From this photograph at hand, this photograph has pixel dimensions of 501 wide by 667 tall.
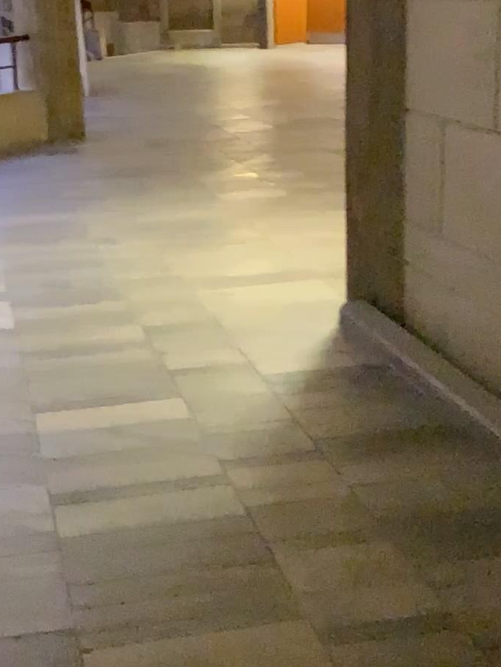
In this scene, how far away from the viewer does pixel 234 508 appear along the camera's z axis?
313 centimetres

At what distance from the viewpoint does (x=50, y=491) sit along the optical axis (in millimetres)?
3263

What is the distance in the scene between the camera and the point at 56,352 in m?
4.42

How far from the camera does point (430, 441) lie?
351 centimetres

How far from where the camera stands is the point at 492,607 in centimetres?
261

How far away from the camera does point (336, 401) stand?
382cm

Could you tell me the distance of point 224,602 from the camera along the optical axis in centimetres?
267

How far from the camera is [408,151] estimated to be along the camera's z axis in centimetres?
443

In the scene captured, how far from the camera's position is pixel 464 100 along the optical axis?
12.9 ft

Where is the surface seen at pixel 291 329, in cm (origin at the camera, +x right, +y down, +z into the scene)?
(15, -2, 453)
